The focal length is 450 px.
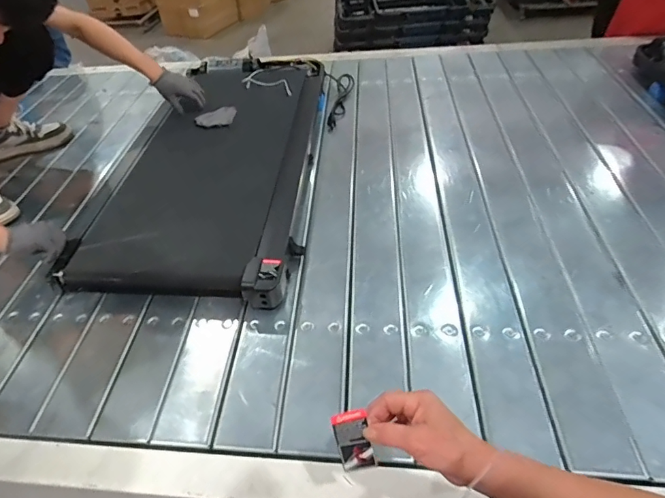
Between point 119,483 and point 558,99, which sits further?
point 558,99

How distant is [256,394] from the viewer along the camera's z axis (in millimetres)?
743

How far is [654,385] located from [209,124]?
1174 mm

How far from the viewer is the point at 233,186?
3.533 ft

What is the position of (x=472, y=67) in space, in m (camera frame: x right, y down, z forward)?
(0.516, -0.679, 1.731)

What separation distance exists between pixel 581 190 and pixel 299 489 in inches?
35.36

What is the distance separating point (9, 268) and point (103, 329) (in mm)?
670

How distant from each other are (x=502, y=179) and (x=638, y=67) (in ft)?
2.56

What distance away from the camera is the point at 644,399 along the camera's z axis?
2.408 feet

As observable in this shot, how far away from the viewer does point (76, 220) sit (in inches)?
40.63

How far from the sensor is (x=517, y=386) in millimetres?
731

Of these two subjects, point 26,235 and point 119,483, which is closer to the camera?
point 119,483

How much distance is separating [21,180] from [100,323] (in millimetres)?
791

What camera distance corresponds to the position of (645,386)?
748 mm

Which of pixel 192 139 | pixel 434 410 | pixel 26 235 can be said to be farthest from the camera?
pixel 192 139

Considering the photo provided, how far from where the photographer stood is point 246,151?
1.12 meters

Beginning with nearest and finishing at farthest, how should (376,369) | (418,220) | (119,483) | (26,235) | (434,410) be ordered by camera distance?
1. (434,410)
2. (119,483)
3. (376,369)
4. (26,235)
5. (418,220)

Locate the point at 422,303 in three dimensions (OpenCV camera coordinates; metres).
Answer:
(0.167, 0.103, 0.881)

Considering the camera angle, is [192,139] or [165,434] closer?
[165,434]

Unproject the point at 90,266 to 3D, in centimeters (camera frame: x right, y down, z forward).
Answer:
(-49.5, 3.5, 89.5)

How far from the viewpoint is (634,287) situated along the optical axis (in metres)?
0.92

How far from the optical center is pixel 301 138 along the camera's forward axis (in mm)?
1215

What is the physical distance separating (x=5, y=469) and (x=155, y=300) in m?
0.36
